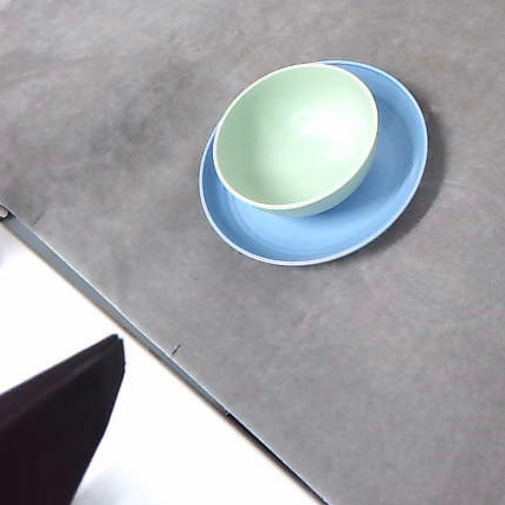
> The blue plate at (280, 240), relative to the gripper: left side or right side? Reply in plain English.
To reach the blue plate at (280, 240), the hand has to go left.
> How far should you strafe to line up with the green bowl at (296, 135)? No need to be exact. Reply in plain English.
The sideways correction needed to align the end effector with the green bowl at (296, 135) is 2 cm left.
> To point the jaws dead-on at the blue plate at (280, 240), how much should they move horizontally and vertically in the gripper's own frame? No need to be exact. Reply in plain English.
Aligning the claw with the blue plate at (280, 240) in the gripper frame takes 3 cm left and 10 cm down.
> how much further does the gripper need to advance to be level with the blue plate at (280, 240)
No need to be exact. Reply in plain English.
In the gripper's forward direction, the gap from the tips to the blue plate at (280, 240) measures 30 cm.
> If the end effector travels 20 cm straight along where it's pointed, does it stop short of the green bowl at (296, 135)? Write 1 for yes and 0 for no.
1
